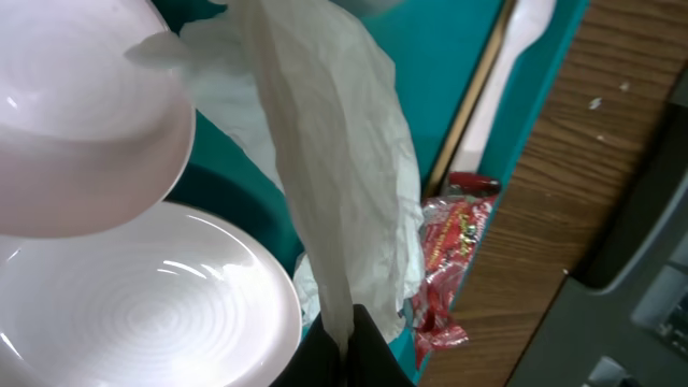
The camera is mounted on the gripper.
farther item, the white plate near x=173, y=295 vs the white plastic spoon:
the white plate
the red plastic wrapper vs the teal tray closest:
the teal tray
